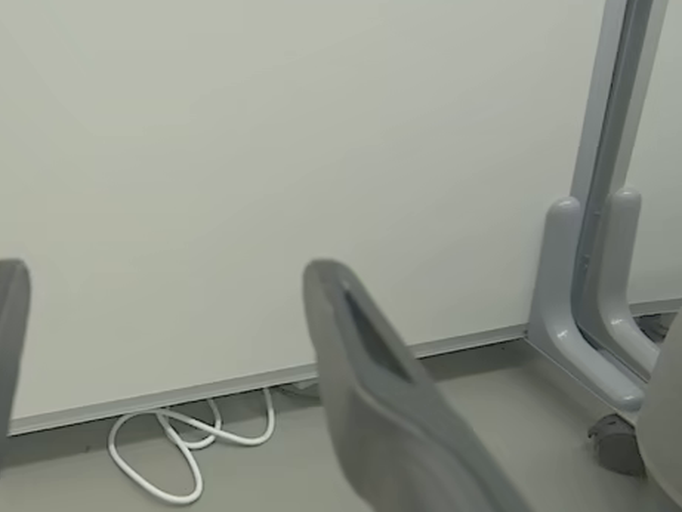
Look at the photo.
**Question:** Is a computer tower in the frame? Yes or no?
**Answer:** no

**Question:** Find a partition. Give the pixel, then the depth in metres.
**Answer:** 132,15, 0.591 m

